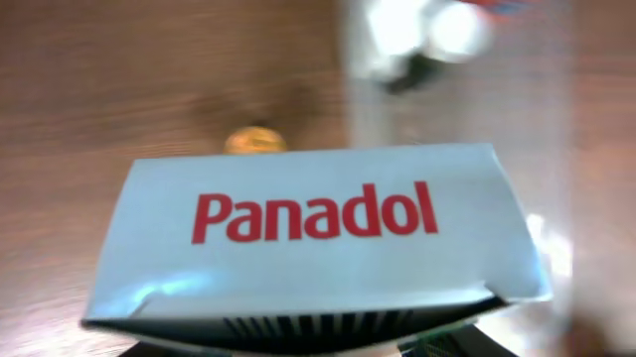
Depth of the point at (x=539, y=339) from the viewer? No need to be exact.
About 35 cm
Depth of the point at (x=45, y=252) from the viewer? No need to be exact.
About 28 cm
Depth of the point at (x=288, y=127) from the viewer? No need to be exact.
About 29 cm
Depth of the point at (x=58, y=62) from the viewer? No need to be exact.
About 26 cm
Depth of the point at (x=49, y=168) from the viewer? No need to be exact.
About 27 cm
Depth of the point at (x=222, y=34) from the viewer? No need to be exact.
About 27 cm
